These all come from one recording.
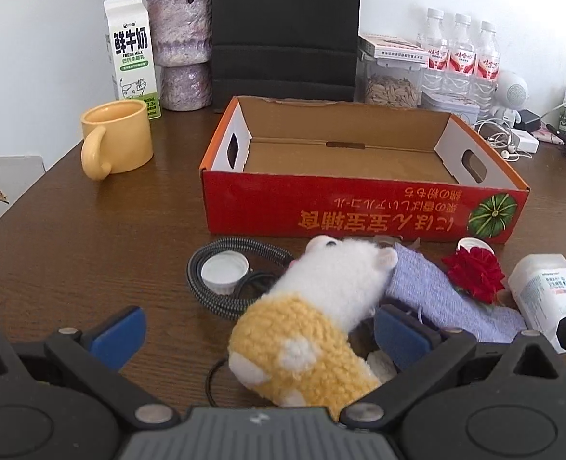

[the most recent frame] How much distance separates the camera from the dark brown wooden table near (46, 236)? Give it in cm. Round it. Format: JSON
{"estimate_cm": 33}
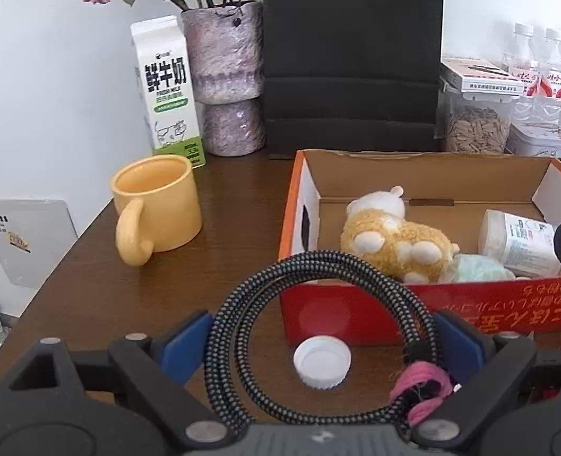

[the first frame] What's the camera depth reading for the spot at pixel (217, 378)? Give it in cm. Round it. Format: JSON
{"estimate_cm": 22}
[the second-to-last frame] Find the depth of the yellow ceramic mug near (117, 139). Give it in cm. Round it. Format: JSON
{"estimate_cm": 41}
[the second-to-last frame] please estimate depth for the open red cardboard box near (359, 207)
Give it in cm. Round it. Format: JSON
{"estimate_cm": 32}
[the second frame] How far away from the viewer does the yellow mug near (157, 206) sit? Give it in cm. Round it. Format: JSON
{"estimate_cm": 40}
